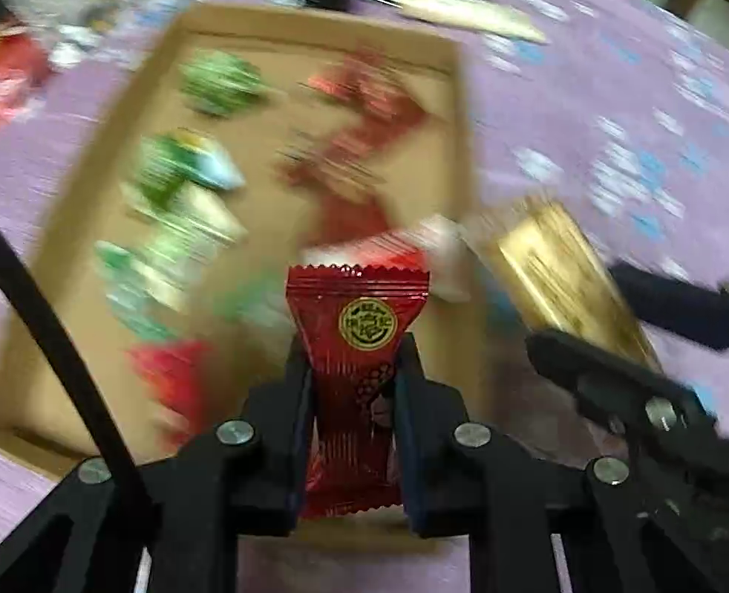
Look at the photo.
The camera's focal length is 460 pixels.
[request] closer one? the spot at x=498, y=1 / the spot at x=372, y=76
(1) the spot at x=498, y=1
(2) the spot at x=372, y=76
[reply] (2) the spot at x=372, y=76
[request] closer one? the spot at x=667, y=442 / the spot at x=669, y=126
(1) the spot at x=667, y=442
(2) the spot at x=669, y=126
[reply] (1) the spot at x=667, y=442
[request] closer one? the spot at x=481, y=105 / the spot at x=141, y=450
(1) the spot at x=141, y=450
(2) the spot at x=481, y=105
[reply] (1) the spot at x=141, y=450
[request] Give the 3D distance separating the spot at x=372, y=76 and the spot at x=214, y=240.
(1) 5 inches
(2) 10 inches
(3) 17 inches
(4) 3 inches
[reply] (1) 5 inches
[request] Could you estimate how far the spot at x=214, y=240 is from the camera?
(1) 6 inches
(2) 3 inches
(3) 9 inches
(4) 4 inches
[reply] (3) 9 inches
